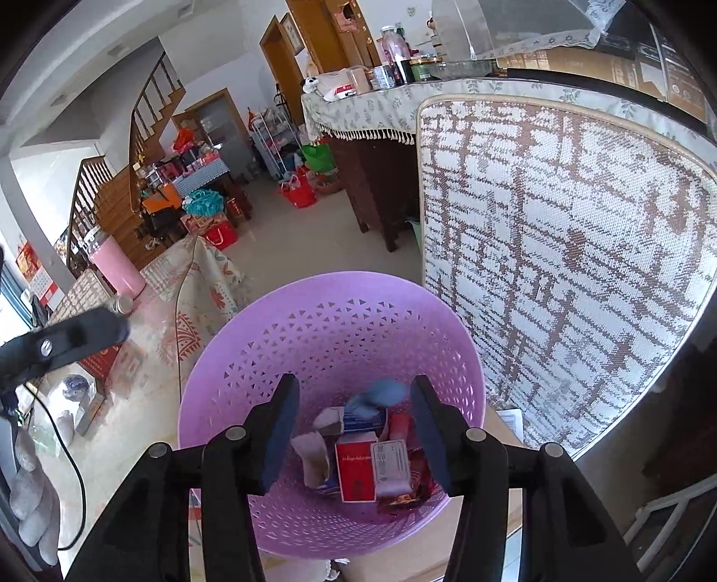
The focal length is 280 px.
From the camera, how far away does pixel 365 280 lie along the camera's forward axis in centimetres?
22.3

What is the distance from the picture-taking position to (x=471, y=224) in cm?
32.6

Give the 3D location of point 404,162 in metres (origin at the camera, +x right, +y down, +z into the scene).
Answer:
(0.258, -0.740, 1.239)

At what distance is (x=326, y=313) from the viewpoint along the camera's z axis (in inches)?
10.10

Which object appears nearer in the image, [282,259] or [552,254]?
[552,254]

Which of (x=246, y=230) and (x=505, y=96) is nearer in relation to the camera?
(x=505, y=96)

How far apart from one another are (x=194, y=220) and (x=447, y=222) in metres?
2.586

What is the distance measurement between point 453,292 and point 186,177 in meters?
2.941

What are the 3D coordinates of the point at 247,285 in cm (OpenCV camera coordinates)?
(-27.9, -6.0, 68.5)

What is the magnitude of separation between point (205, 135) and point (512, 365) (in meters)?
5.222

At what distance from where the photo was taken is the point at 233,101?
3368 millimetres

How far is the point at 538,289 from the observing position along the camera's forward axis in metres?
0.263

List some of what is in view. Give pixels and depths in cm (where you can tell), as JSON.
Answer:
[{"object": "grey box", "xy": [392, 463]}, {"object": "woven cushion", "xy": [559, 250], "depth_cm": 21.6}, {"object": "red box", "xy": [356, 472]}]

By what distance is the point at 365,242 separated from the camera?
5.605 feet

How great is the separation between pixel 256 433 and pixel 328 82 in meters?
1.630

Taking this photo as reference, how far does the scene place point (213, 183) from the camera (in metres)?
2.426

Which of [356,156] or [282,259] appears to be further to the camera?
[282,259]

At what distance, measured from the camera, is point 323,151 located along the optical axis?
8.316 feet
